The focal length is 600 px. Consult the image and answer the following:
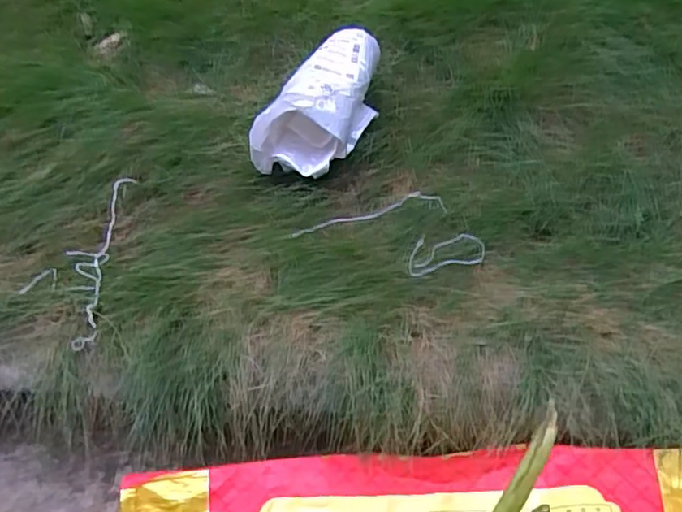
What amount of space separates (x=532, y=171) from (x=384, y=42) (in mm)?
390

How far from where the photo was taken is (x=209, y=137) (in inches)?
40.21

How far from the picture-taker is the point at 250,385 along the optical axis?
68.1cm

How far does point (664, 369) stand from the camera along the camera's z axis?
65.7cm

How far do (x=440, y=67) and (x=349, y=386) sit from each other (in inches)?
27.13

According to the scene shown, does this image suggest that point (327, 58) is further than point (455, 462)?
Yes

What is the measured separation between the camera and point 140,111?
1.05m

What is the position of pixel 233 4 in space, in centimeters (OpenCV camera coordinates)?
(-23.2, -54.2, 129.9)

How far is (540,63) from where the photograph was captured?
1071 millimetres

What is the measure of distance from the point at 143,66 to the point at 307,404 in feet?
2.69

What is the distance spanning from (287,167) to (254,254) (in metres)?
0.16

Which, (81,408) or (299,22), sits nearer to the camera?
(81,408)

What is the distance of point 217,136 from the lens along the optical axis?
1020mm

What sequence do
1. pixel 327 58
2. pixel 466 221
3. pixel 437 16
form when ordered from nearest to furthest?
pixel 466 221 < pixel 327 58 < pixel 437 16

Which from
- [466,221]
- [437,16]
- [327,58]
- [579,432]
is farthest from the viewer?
[437,16]

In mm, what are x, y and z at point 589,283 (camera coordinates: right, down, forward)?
(338, 37, 818)

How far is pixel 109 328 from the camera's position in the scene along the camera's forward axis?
2.369 feet

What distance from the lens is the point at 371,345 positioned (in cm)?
68.7

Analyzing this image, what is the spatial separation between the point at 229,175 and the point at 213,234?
12.4 centimetres

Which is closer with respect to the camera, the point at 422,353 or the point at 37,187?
the point at 422,353

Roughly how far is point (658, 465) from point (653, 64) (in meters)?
0.77

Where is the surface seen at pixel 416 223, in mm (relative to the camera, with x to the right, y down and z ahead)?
(111, -48, 877)

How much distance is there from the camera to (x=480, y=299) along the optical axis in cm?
79.1
